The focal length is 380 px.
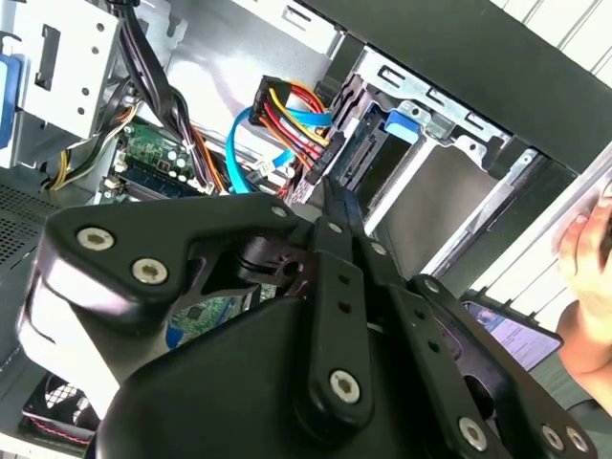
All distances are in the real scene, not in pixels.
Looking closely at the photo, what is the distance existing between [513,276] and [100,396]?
0.454m

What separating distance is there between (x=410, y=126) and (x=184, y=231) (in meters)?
0.134

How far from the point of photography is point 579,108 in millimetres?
165

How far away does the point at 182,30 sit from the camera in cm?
25.1

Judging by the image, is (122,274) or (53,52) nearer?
(122,274)

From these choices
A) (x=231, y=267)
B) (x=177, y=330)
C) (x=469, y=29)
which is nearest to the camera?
(x=231, y=267)

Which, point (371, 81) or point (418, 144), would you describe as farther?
point (418, 144)

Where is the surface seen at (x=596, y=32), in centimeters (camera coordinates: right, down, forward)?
(23.3, -15.5, 29.9)

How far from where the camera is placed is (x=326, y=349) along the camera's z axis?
0.227 ft

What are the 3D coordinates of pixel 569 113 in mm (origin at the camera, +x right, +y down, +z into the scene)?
(117, -50, 166)

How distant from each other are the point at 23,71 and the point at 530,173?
242 millimetres

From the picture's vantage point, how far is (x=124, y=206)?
3.25 inches

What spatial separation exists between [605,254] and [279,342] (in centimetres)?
41.7

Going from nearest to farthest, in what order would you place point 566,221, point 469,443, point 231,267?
point 469,443 < point 231,267 < point 566,221

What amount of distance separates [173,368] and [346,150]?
0.533 feet

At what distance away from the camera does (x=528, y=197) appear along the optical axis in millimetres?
185

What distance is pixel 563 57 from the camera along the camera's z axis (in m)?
0.155

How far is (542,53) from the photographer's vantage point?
6.07 inches

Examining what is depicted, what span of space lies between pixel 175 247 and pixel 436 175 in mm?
257

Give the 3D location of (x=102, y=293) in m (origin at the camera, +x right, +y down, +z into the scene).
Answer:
(-0.035, 0.011, 0.065)

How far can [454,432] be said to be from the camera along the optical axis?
0.065 meters

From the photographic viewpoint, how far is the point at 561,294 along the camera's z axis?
1.433 ft

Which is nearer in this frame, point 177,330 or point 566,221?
point 566,221
